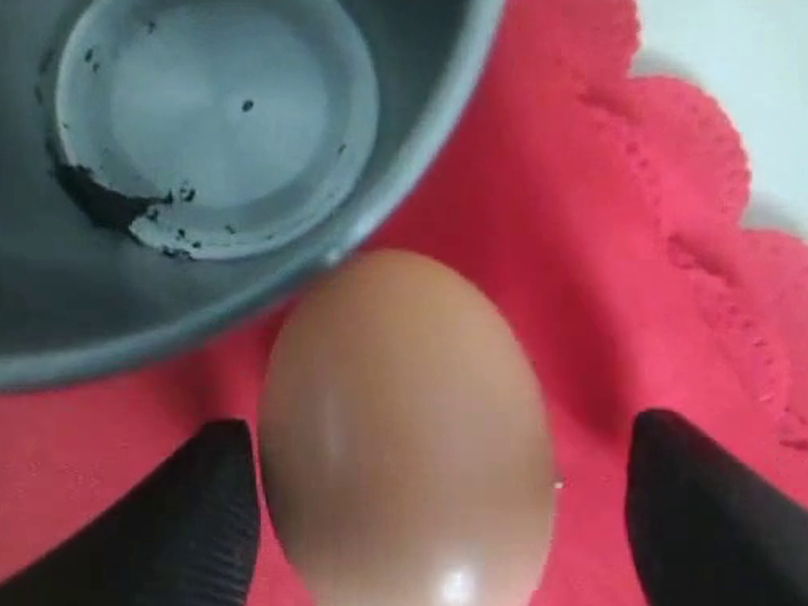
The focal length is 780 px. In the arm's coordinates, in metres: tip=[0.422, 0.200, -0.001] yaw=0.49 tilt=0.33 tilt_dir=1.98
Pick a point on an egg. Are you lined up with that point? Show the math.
Egg: pixel (401, 444)
Going straight down, the gripper lands at: (441, 473)
Offset right in the picture ≈ -0.006 m
Offset up in the picture ≈ 0.010 m
Picture right, in the arm's axes = (cos(yaw), sin(yaw)) = (cos(0.49), sin(0.49)) = (0.882, 0.471)
Picture up, in the arm's axes = (-sin(yaw), cos(yaw)) = (-0.471, 0.882)
Move = offset right * picture right + offset up * picture up = -0.006 * (0.882, 0.471) + 0.010 * (-0.471, 0.882) = (-0.010, 0.006) m
Goal = tip + move = (0.422, 0.200) + (-0.010, 0.006) = (0.412, 0.206) m
Distance to move = sqrt((-0.010)^2 + 0.006^2) = 0.012 m
Lined up (within 0.02 m)? 0.012 < 0.02, so yes
